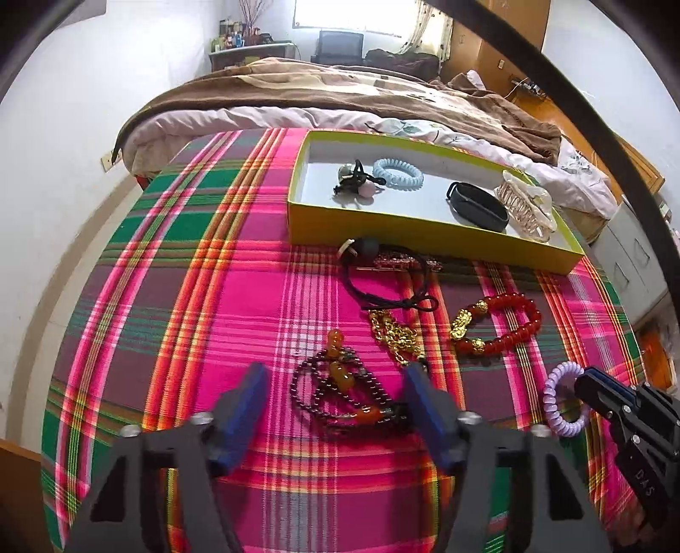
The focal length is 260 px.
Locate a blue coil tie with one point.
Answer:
(398, 172)

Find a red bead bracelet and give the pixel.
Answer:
[502,323]

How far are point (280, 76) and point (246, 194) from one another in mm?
841

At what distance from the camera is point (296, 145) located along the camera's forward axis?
0.912 feet

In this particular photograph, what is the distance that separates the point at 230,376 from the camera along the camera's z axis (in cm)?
12.1

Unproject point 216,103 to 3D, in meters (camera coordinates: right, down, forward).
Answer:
(-0.313, -0.503, 0.485)

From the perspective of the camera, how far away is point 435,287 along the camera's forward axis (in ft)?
0.548

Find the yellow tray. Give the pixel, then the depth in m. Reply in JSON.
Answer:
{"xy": [425, 238], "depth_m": 0.168}

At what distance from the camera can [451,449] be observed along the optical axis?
66mm

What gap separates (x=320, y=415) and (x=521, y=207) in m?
0.264

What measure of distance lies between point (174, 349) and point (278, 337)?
62mm

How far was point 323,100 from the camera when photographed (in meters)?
0.552

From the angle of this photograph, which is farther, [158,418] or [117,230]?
[117,230]

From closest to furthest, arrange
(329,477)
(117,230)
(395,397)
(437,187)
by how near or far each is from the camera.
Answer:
1. (329,477)
2. (395,397)
3. (117,230)
4. (437,187)

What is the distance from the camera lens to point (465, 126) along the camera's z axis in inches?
26.63

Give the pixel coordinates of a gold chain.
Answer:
[395,334]

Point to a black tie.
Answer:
[353,183]

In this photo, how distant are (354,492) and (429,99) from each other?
1295 mm

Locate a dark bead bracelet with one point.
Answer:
(340,396)

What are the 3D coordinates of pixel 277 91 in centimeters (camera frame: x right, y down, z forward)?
(-18.8, -64.6, 61.7)

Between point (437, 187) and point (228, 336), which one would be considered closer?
point (228, 336)

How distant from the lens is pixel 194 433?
6.6 cm

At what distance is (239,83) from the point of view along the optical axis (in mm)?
579
